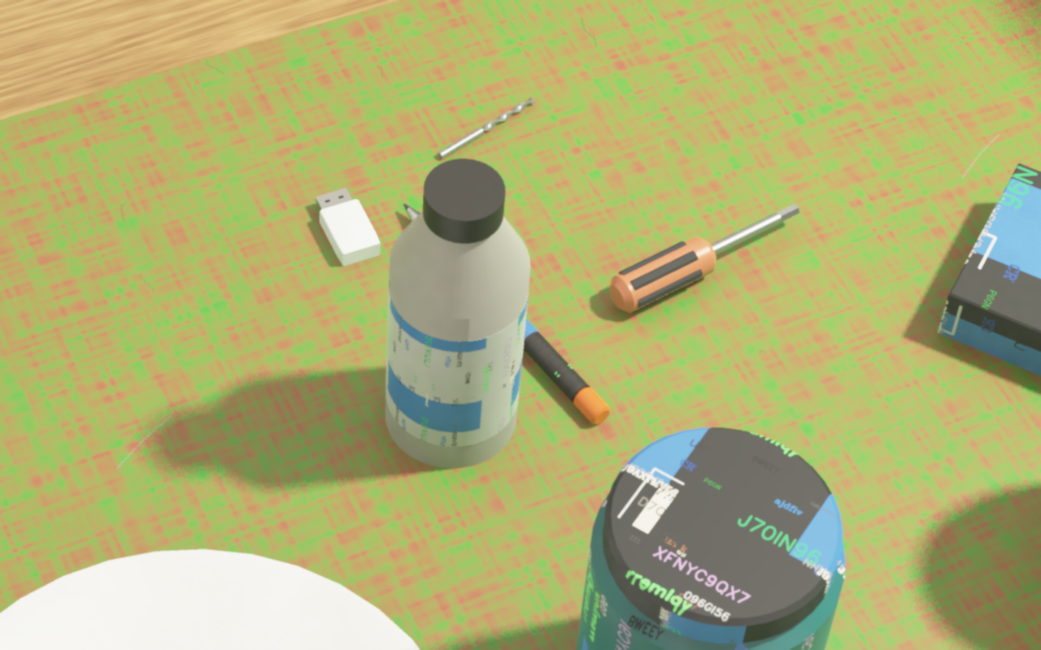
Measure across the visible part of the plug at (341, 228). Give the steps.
Physical size ≈ 1.9 cm
Endpoints: (327, 236), (366, 216)
Size in pixels = √((366 - 327)² + (236 - 216)²) = 44 px
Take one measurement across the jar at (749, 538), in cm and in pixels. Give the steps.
Physical size ≈ 8.7 cm
Endpoints: (591, 538), (842, 538)
Size in pixels = 842 - 591 = 251 px
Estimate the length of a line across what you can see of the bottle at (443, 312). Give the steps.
Physical size ≈ 5.2 cm
Endpoints: (388, 310), (525, 316)
Size in pixels = √((525 - 388)² + (316 - 310)²) = 137 px
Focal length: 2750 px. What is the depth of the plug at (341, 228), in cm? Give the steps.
Distance = focal length · physical size / size in pixels = 2750 · 1.9 / 44 = 118.8 cm
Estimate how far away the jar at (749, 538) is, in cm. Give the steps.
Distance = focal length · physical size / size in pixels = 2750 · 8.7 / 251 = 95.3 cm
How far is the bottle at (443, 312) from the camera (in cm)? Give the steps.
Distance = focal length · physical size / size in pixels = 2750 · 5.2 / 137 = 104.4 cm
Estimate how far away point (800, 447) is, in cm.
111.2
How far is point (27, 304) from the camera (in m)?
1.135
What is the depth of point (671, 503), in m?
0.944
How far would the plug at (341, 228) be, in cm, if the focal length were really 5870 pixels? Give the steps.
Distance = focal length · physical size / size in pixels = 5870 · 1.9 / 44 = 253.5 cm
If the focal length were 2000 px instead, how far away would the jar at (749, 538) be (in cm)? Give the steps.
Distance = focal length · physical size / size in pixels = 2000 · 8.7 / 251 = 69.3 cm
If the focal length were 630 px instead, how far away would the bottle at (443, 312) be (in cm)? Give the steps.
Distance = focal length · physical size / size in pixels = 630 · 5.2 / 137 = 23.9 cm
